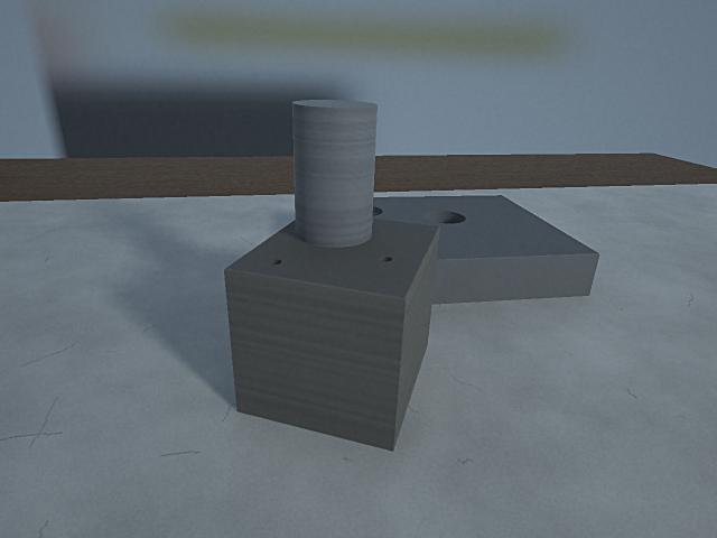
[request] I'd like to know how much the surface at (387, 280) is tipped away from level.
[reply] 0 deg.
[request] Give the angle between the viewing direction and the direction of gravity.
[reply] 66 deg.
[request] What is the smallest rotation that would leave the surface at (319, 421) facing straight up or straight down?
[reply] 90 deg.
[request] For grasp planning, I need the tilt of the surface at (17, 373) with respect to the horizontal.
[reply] 0 deg.
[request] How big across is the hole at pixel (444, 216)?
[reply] 26 millimeters.
